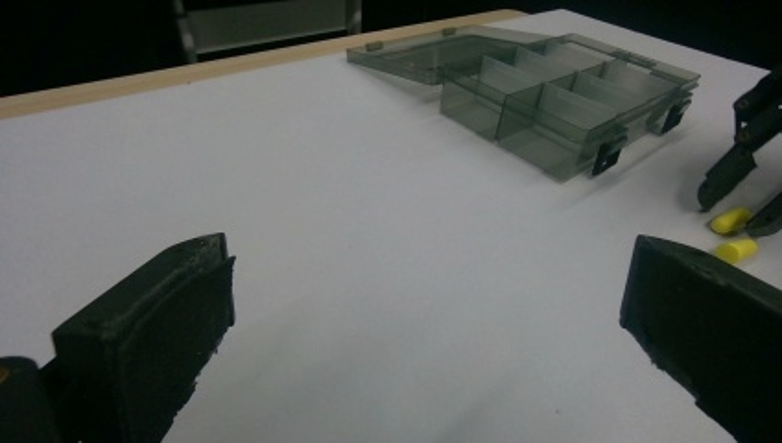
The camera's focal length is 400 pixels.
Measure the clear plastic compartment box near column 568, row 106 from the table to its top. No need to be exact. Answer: Its top is 44 mm up.
